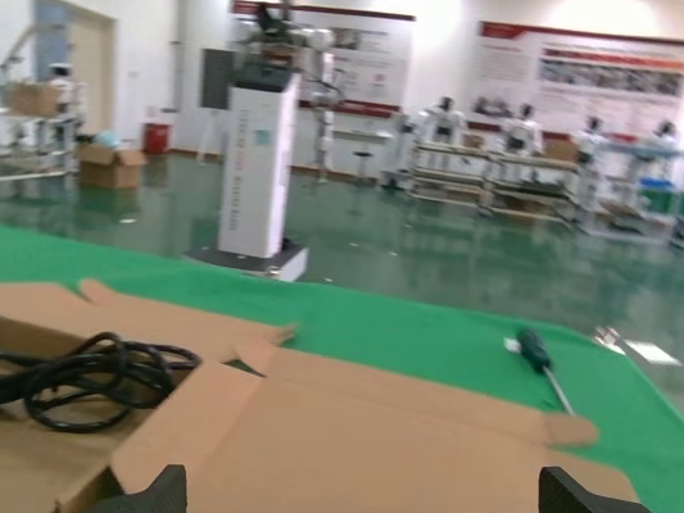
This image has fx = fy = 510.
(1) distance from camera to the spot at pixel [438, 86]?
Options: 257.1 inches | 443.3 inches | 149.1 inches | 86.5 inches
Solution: 257.1 inches
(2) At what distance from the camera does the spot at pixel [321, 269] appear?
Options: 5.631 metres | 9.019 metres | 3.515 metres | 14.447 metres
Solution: 3.515 metres
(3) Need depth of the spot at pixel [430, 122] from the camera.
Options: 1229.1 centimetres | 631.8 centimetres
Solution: 631.8 centimetres
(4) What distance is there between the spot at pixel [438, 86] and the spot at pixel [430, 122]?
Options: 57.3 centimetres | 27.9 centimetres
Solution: 57.3 centimetres
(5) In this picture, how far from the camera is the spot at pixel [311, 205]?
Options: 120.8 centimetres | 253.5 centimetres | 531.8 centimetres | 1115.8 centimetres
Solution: 531.8 centimetres
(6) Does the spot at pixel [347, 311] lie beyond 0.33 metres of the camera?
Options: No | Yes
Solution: Yes
